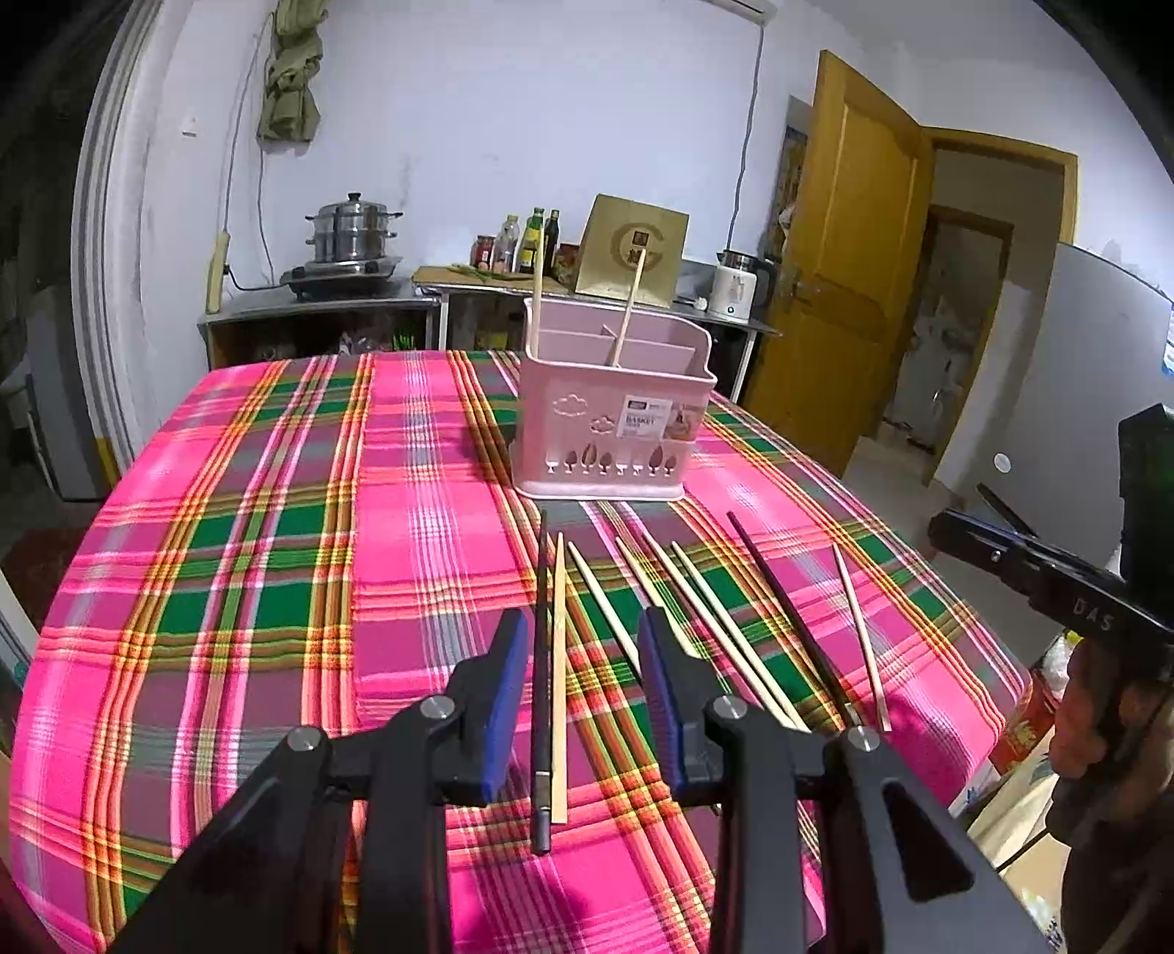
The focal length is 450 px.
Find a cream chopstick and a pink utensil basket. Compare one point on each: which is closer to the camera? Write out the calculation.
Cream chopstick: at (560, 561), depth ≈ 29.4 cm
Pink utensil basket: at (601, 432), depth ≈ 33.6 cm
Comparison: 29.4 < 33.6
Closer to the camera: cream chopstick
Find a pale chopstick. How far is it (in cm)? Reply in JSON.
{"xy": [845, 577], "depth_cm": 32.4}
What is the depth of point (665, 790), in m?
0.175
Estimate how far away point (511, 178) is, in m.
1.288
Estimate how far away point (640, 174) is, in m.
1.373
